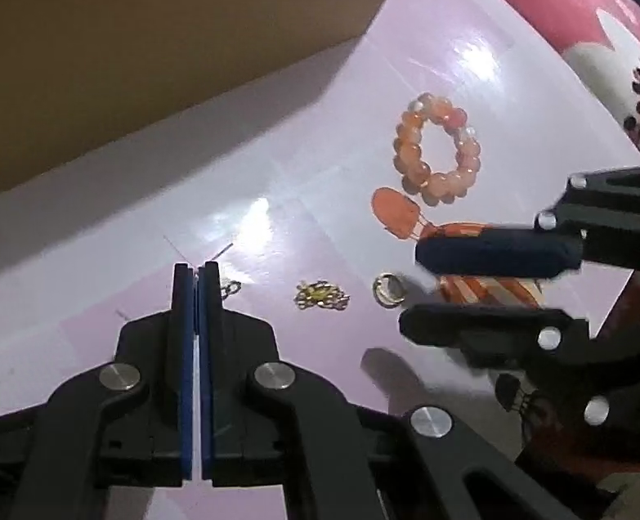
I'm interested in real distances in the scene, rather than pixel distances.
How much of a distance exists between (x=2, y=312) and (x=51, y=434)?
3.25 inches

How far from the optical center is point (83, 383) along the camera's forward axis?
6.9 cm

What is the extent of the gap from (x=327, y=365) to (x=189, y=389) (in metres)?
0.084

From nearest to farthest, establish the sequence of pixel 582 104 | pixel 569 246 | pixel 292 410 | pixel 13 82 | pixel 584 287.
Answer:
pixel 292 410 → pixel 13 82 → pixel 569 246 → pixel 584 287 → pixel 582 104

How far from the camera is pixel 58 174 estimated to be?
14.2 cm

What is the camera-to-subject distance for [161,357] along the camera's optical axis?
8.3cm

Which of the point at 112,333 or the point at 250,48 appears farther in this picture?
the point at 250,48

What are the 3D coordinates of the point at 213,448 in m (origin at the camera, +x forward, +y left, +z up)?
(0.066, 0.013, -0.027)

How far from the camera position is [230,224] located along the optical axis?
162mm

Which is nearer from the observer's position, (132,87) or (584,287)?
(132,87)

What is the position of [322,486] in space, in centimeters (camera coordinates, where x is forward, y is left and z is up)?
(5.6, -0.2, -2.7)

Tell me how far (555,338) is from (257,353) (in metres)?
0.086

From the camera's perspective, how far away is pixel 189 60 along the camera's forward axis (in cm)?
14.6

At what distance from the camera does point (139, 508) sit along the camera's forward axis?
11.7 centimetres

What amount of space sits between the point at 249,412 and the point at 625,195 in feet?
0.491

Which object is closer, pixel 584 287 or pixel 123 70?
pixel 123 70

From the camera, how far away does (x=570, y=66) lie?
0.296 metres

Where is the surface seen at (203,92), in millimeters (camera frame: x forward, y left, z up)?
(170, 41, 60)

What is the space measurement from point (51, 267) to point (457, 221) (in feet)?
0.510

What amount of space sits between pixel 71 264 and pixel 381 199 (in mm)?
115

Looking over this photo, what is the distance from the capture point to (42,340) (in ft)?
0.401

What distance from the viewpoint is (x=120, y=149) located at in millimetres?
155

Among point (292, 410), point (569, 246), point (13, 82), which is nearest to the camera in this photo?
point (292, 410)
